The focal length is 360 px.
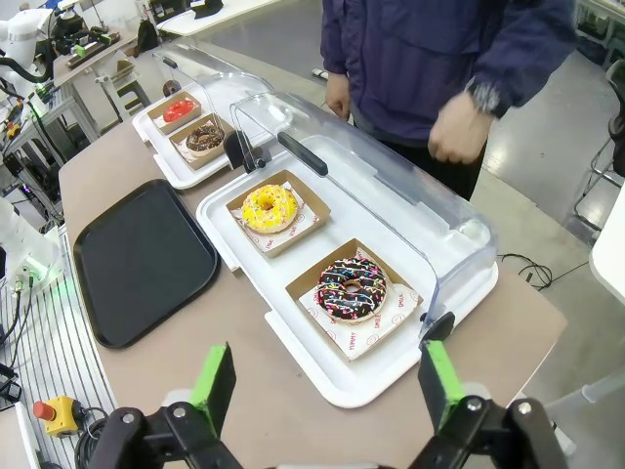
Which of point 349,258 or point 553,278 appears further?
point 553,278

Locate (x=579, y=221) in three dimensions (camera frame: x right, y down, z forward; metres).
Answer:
(1.186, -0.106, 1.228)

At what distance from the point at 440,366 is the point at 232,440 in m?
0.385

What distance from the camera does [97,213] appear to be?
742 mm

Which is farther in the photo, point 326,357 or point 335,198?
point 335,198

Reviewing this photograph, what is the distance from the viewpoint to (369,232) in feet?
1.723

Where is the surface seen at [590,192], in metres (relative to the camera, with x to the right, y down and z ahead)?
(1.321, -0.245, 1.274)

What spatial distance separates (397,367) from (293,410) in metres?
0.139

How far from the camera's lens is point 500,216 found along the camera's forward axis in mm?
1359

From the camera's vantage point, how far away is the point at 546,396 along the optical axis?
0.917 metres

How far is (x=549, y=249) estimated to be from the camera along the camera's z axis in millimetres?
1200

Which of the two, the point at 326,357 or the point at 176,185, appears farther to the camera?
the point at 176,185

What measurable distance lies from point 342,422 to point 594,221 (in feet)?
4.872

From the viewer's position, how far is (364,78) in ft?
2.170

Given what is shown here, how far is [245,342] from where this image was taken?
483mm

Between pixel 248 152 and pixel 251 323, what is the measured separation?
30.0 centimetres

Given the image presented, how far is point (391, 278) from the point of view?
18.18 inches

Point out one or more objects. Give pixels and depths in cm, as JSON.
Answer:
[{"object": "black tray", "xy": [142, 256], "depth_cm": 63.2}]
